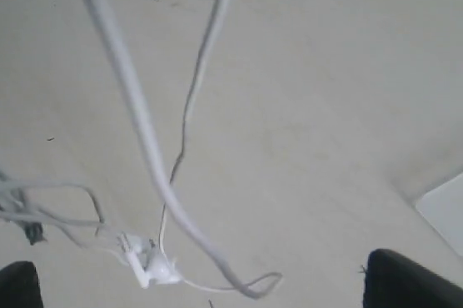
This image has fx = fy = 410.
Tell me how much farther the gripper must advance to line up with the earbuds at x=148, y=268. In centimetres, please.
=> Approx. 15.9 cm.
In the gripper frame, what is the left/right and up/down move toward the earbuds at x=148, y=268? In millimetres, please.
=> Go 34 mm to the left and 100 mm down.
